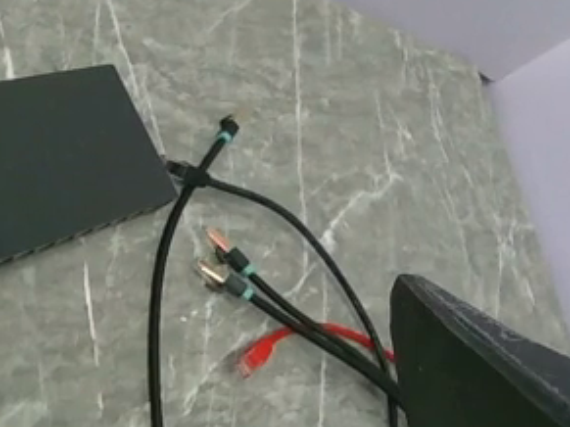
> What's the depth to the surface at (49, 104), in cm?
45 cm
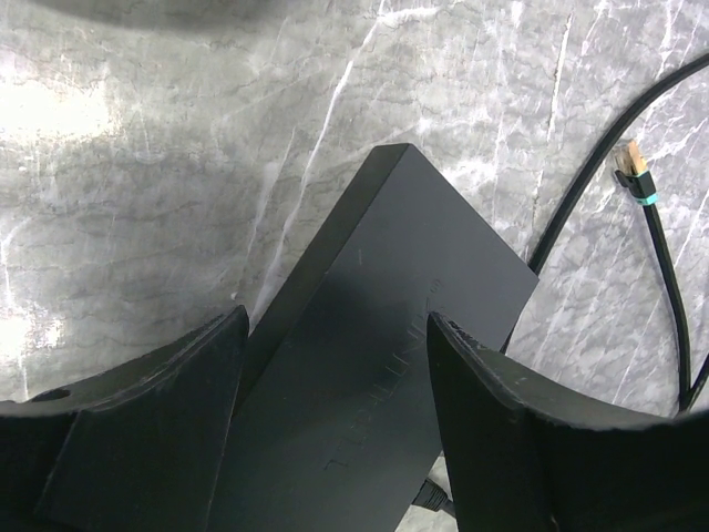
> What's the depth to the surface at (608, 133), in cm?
25 cm
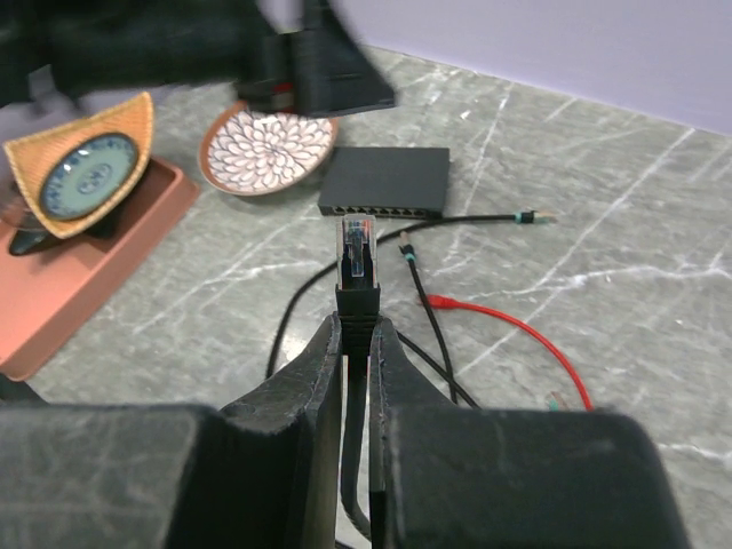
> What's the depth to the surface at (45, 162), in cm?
64 cm
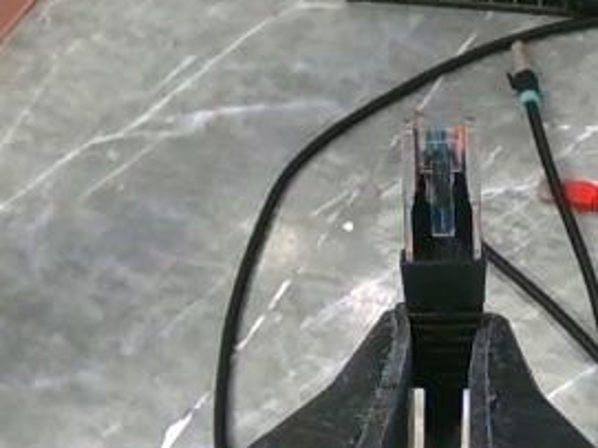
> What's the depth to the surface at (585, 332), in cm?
41 cm
